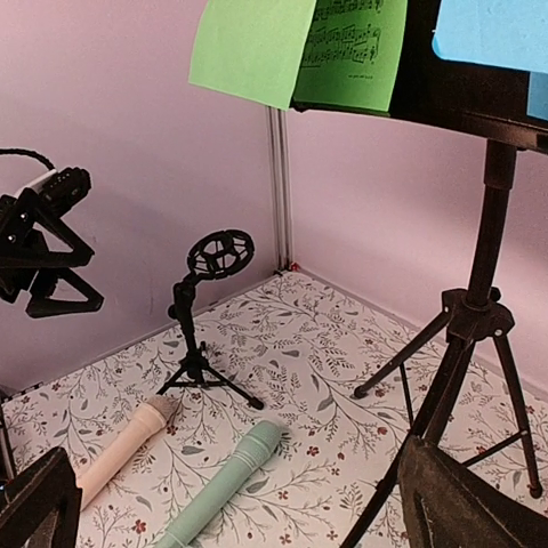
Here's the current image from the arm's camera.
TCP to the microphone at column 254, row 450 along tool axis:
10.2 inches
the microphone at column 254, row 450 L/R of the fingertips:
right
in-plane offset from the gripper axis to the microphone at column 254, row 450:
right 1.0 inches / down 12.5 inches
